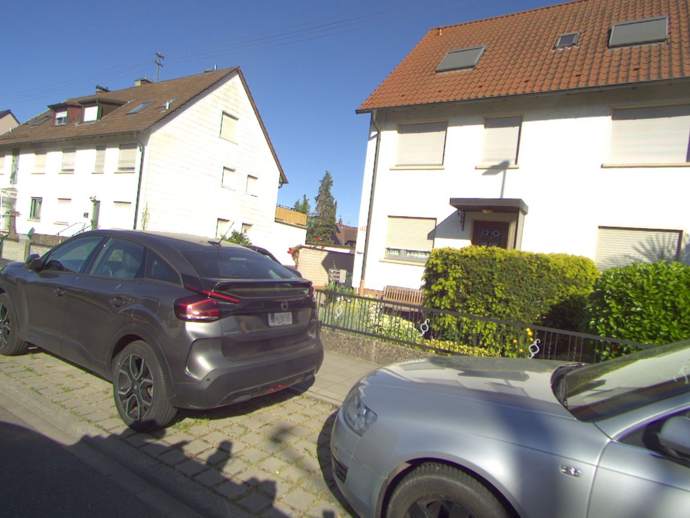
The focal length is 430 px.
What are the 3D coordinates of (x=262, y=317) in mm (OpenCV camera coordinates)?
(-693, 480, 3604)

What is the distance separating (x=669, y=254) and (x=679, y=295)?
222 inches

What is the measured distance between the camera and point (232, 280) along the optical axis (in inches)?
131

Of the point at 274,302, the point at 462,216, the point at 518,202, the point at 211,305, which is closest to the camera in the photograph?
the point at 211,305

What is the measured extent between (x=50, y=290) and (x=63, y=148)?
2429cm

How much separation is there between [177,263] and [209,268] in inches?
10.5

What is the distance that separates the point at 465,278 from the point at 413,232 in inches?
224

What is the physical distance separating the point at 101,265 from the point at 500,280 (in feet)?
17.4

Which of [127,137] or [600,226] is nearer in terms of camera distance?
[600,226]

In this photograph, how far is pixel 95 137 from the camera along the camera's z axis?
20853mm

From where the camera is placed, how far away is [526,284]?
21.2ft

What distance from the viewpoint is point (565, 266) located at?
21.4ft

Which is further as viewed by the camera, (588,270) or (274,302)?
(588,270)

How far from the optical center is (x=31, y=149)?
25.9 meters

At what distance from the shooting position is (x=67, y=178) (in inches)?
918

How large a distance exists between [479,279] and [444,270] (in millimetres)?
641

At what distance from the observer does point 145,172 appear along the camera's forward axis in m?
19.5

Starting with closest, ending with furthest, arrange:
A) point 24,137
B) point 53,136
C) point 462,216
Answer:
point 462,216 < point 53,136 < point 24,137

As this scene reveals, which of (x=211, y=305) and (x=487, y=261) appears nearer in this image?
(x=211, y=305)

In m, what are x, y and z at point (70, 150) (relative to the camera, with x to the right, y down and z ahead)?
(-14.94, -5.68, 23.50)

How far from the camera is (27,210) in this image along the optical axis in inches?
1010

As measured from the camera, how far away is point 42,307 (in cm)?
417

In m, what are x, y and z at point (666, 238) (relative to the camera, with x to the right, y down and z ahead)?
(7.12, -0.43, 9.35)
